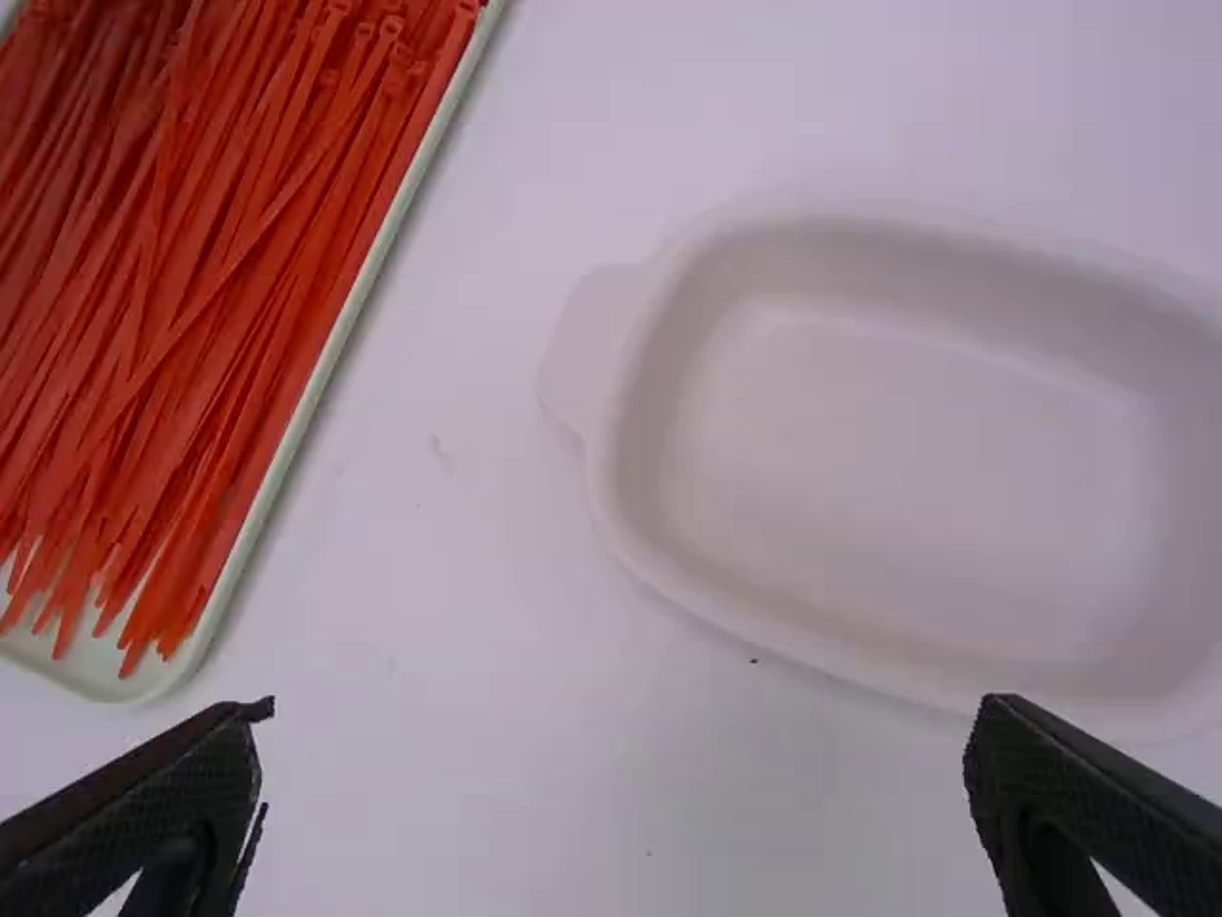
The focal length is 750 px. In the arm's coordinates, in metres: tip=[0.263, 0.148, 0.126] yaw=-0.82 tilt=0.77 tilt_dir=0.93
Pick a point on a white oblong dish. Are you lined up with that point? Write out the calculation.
White oblong dish: at (898, 459)
Spot straight below the gripper: (704, 715)
Gap right in the picture: about 0.071 m
Gap up in the picture: about 0.083 m
Picture right, in the arm's axes = (cos(yaw), sin(yaw)) = (cos(-0.82), sin(-0.82)) = (0.682, -0.731)
Picture up, in the arm's axes = (-sin(yaw), cos(yaw)) = (0.731, 0.682)
Move = gap right * picture right + gap up * picture up = 0.071 * (0.682, -0.731) + 0.083 * (0.731, 0.682) = (0.109, 0.005) m
Goal = tip + move = (0.263, 0.148) + (0.109, 0.005) = (0.372, 0.153) m
Distance to move = sqrt(0.109^2 + 0.005^2) = 0.109 m
Lined up (within 0.02 m)? 0.109 >= 0.02, so no
